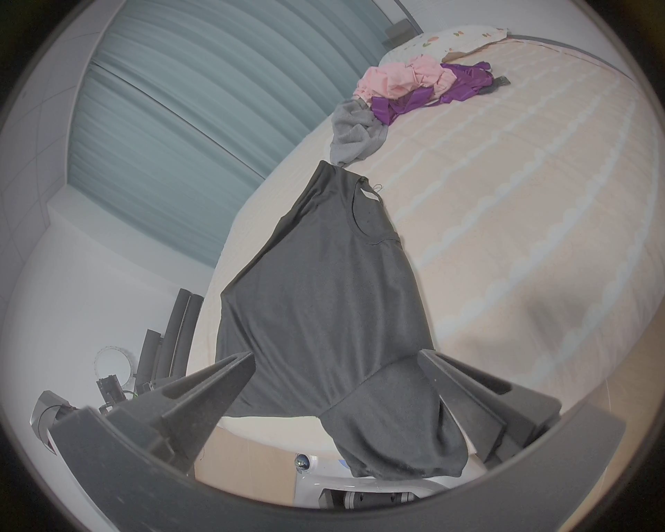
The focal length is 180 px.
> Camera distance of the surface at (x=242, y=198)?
It's roughly 165.0 centimeters from the lens.
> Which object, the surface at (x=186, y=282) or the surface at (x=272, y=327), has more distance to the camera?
It would be the surface at (x=186, y=282).
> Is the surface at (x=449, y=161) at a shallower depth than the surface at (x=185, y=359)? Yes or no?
Yes
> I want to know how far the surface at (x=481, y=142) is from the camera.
The surface at (x=481, y=142) sits about 18.0 centimeters away.
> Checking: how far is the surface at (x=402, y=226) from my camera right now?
That's 22.6 centimeters.
